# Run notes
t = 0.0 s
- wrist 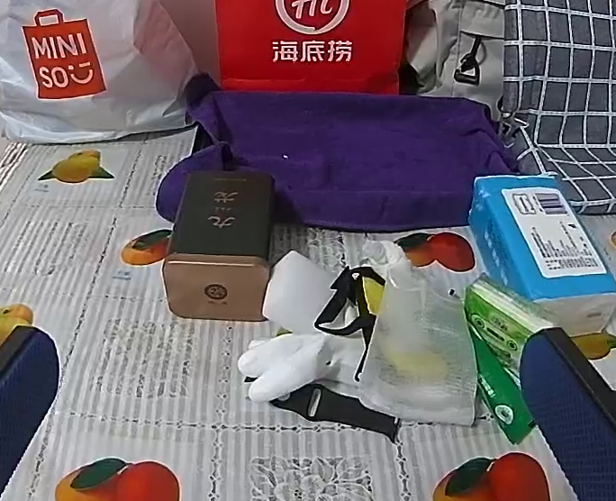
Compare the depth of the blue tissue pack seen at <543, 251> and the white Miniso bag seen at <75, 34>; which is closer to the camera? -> Closer: the blue tissue pack
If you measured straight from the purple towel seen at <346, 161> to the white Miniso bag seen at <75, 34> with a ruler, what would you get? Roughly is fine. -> 33 cm
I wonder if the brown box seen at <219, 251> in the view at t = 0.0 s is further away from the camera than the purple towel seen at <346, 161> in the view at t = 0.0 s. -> No.
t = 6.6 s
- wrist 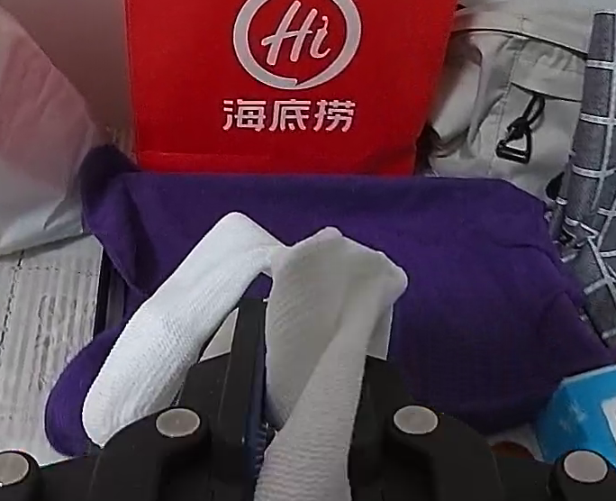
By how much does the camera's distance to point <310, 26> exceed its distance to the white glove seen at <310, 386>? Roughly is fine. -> Around 25 cm deeper.
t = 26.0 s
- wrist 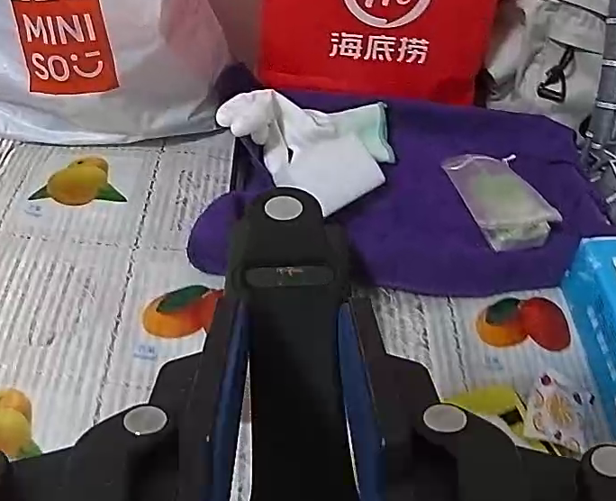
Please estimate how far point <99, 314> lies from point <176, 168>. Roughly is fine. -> ~17 cm
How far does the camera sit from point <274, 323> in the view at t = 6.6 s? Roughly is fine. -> Its depth is about 11 cm.
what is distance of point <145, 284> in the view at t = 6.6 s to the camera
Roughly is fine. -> Roughly 36 cm.
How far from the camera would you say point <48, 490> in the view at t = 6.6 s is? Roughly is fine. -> The depth is 7 cm.
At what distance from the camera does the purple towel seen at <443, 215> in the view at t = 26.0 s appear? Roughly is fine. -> It's roughly 48 cm from the lens.
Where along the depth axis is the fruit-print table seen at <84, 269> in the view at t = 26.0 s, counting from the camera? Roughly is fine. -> Roughly 41 cm from the viewpoint.
